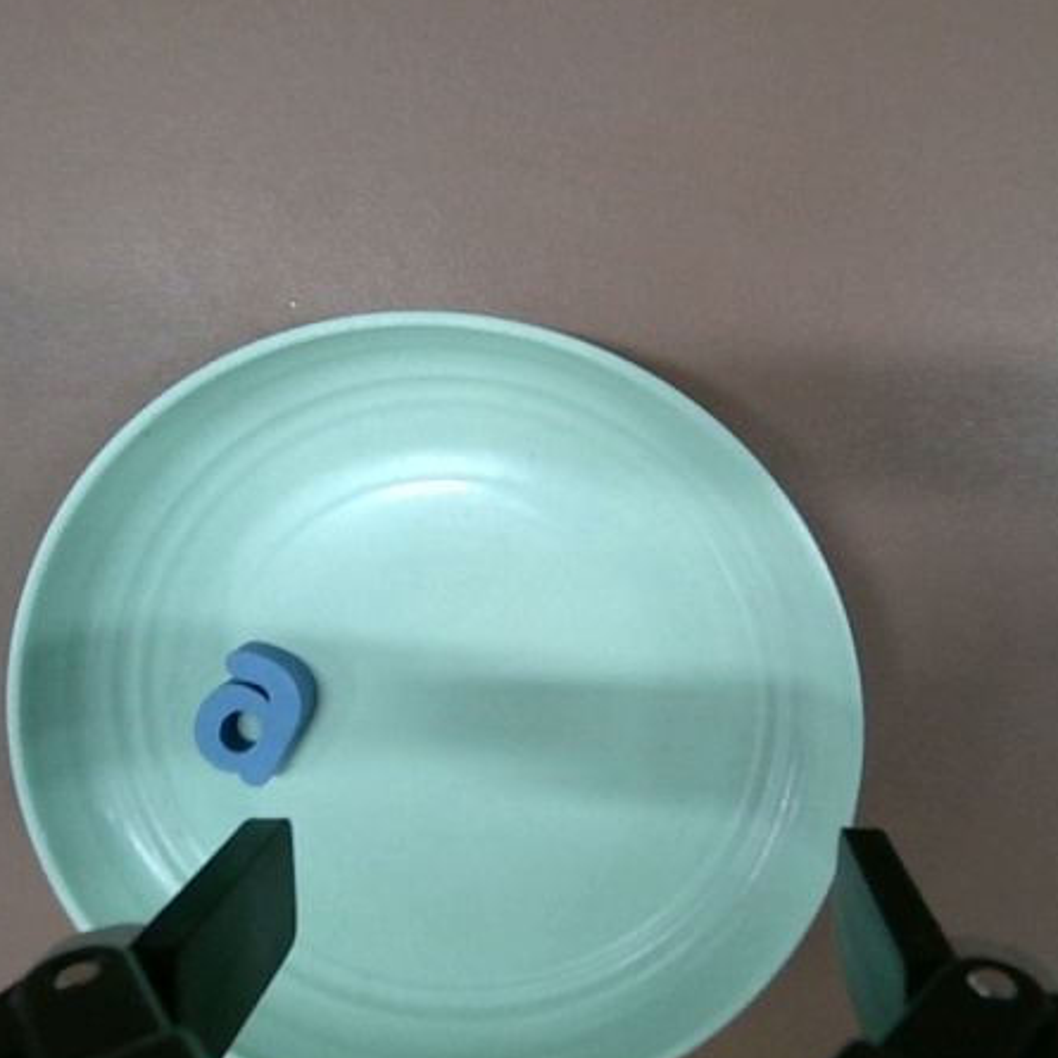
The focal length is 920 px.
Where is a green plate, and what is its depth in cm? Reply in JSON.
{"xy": [619, 467], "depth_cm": 22.2}
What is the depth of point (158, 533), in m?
0.221
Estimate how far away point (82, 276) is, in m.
0.222
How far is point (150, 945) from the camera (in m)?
0.115
